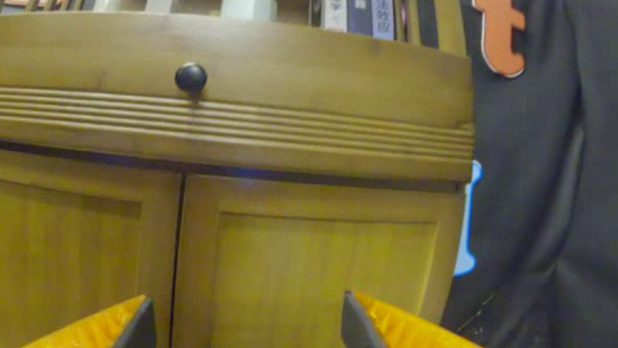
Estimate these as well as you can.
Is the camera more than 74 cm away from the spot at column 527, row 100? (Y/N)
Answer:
Y
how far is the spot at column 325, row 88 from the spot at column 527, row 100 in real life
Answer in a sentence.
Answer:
It's about 92.7 cm.
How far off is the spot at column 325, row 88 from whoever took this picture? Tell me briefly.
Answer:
30.4 cm or so.
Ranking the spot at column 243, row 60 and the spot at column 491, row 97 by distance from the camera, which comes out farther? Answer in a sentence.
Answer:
The spot at column 491, row 97 lies farther out.
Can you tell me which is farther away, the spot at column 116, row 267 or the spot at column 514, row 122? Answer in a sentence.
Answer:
The spot at column 514, row 122 lies farther out.
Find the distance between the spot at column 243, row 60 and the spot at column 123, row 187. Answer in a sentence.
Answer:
The distance is about 16.0 cm.
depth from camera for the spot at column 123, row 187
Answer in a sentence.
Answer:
I'd say 28.0 cm.
